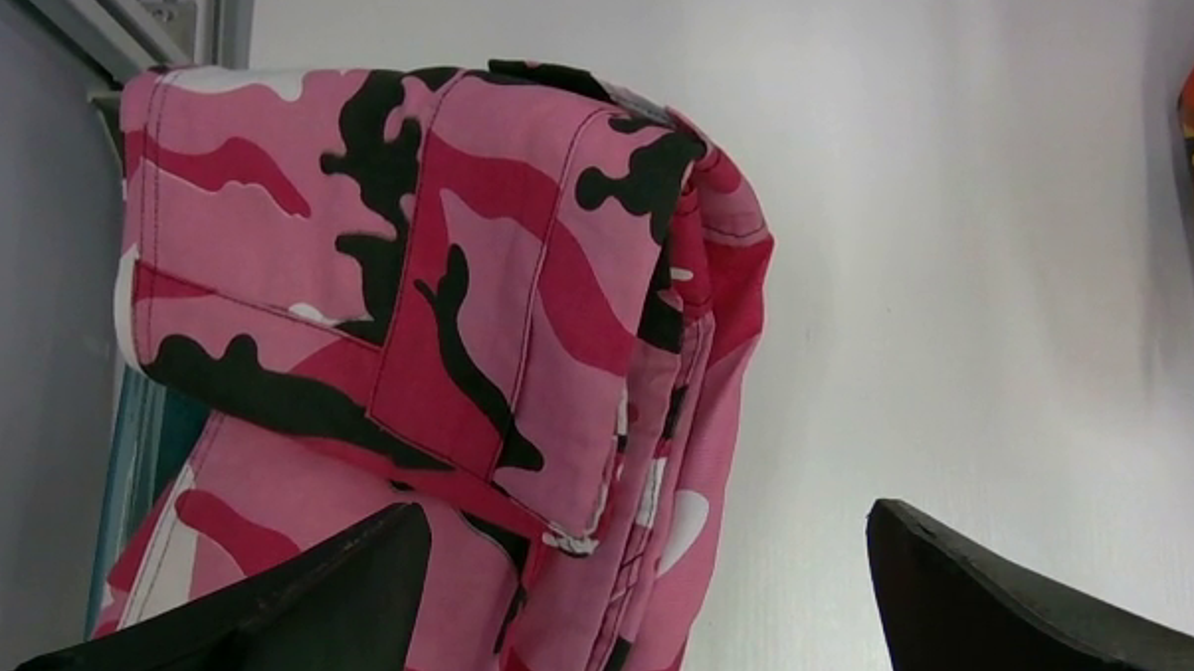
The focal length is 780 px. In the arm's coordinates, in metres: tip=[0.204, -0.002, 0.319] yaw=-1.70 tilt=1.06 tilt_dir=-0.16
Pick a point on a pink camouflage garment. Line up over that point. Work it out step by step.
Pink camouflage garment: pixel (464, 293)
Where the gripper would land: (622, 542)
Error right in the image ~ -0.061 m
Error up in the image ~ 0.092 m
Image right, in the arm's axes = (cos(yaw), sin(yaw)) = (cos(-1.70), sin(-1.70)) = (-0.129, -0.992)
Image up, in the arm's axes = (-sin(yaw), cos(yaw)) = (0.992, -0.129)
Move = error right * image right + error up * image up = -0.061 * (-0.129, -0.992) + 0.092 * (0.992, -0.129) = (0.099, 0.049) m
Goal = tip + move = (0.204, -0.002) + (0.099, 0.049) = (0.303, 0.047) m
Length of the move = sqrt(0.099**2 + 0.049**2) = 0.110 m
Already lined up (within 0.02 m)? 0.110 >= 0.02, so no
